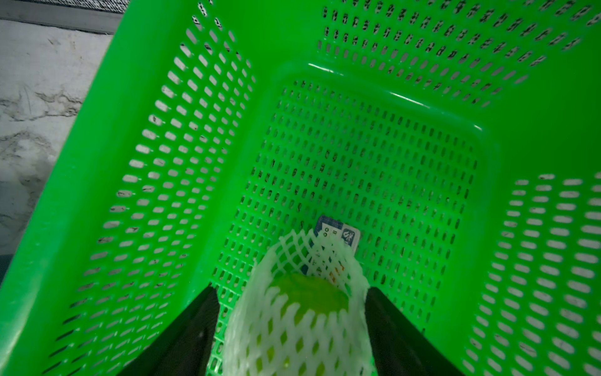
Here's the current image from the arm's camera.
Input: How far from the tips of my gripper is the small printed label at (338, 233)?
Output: 7.5 centimeters
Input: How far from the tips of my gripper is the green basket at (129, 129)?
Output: 10.2 centimeters
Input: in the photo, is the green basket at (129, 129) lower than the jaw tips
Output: no
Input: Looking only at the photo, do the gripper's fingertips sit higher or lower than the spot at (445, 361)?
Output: higher
